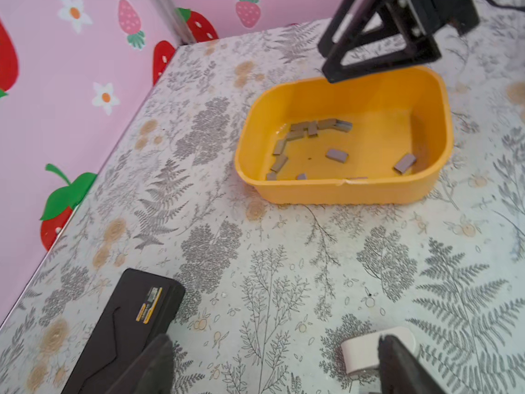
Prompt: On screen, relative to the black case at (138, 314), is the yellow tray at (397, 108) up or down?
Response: up

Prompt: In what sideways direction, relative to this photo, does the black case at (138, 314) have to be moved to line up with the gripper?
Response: right

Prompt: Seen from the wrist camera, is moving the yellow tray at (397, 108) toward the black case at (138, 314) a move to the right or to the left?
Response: left

